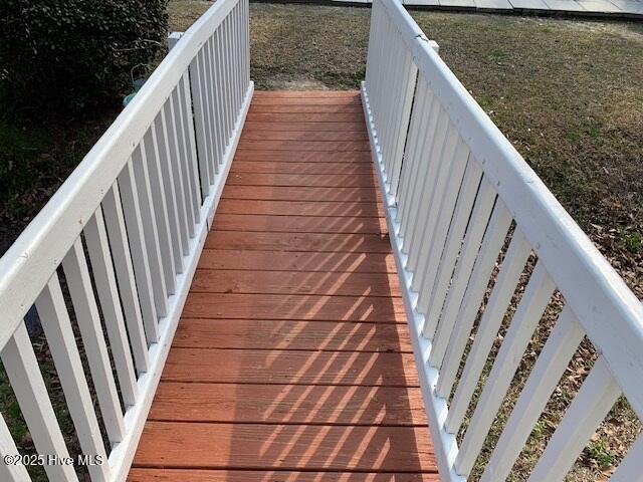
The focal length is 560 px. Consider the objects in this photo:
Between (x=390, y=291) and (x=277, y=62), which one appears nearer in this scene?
(x=390, y=291)

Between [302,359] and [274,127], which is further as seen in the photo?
[274,127]

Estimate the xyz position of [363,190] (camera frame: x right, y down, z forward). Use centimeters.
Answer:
(24, -29, 324)

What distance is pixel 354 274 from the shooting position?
8.43ft

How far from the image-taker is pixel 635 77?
5461 millimetres

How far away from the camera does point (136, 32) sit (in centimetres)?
394

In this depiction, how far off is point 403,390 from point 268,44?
4834 mm

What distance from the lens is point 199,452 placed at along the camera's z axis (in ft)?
5.77

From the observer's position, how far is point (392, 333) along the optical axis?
2.25 meters

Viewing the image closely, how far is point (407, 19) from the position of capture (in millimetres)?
2559

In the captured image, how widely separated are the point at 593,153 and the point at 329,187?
85.5 inches

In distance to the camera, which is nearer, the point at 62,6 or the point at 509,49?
the point at 62,6

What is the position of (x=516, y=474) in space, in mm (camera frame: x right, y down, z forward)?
(754, 901, 2152)

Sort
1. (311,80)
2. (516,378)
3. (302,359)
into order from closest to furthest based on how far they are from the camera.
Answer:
(302,359), (516,378), (311,80)

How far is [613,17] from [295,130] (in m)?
5.76

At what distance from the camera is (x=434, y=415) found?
1717mm

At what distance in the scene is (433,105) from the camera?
6.47ft

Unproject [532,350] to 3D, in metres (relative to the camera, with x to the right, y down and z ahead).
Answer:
(1.07, 0.56, 2.83)

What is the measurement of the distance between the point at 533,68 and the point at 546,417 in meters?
4.19

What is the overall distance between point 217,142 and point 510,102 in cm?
295

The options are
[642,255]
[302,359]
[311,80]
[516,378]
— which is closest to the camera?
[302,359]

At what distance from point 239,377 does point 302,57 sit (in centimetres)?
434

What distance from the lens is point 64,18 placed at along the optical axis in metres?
3.57
